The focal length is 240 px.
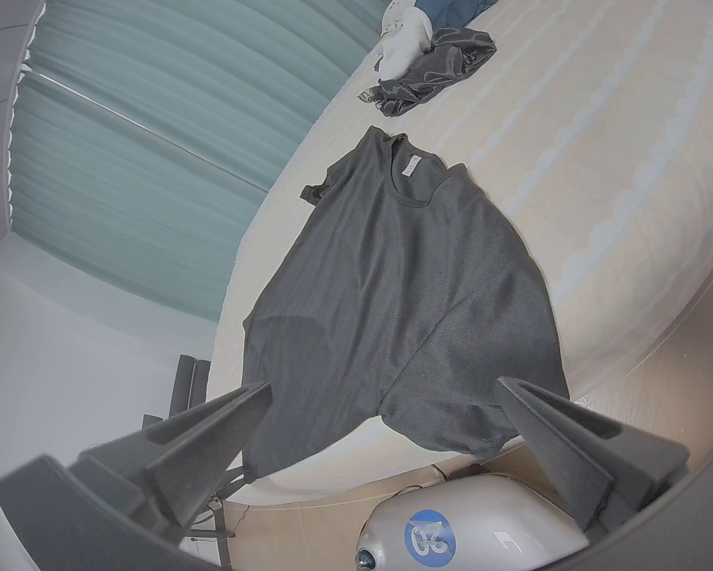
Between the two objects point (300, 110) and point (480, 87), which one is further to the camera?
point (300, 110)

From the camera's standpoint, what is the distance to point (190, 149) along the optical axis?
1.349 metres

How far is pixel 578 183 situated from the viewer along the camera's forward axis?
128mm

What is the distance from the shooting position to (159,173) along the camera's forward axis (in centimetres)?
139.2

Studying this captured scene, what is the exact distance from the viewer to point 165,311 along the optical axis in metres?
2.172

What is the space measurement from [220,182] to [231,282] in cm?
84.2

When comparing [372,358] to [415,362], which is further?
[372,358]

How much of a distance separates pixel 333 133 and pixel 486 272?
75.6 centimetres

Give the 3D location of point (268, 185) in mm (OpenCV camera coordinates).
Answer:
(-664, -729, 1673)

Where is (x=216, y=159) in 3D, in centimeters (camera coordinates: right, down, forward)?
(-100.3, -85.3, 145.4)

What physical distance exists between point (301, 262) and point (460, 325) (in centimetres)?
37.1

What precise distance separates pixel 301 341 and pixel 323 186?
1.124 ft

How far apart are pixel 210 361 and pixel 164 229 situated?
1317 mm

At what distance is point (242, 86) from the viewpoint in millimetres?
1163

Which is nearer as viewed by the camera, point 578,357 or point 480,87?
point 578,357

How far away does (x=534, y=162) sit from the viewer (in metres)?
0.162

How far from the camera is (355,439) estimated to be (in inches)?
9.03

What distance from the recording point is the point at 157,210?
157.9 cm

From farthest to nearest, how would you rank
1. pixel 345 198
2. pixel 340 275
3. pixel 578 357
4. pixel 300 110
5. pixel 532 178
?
pixel 300 110
pixel 345 198
pixel 340 275
pixel 532 178
pixel 578 357

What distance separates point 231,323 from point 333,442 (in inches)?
31.62

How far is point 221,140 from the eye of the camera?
1369 millimetres

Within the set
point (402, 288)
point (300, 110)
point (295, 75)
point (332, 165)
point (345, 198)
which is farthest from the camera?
point (300, 110)

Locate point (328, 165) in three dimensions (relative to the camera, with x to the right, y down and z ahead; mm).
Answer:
(-79, -322, 610)
